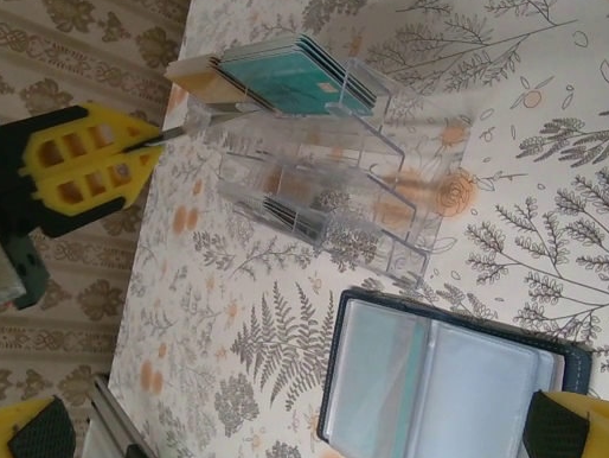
distance from camera to the point at column 199, row 160? The depth is 57.4 cm.
Give me the depth of the point at column 270, row 453. The point at column 270, row 453 sits about 35.8 cm away.
Need depth of the point at column 408, row 335 from the camera. Roughly 26.6 cm from the viewpoint.
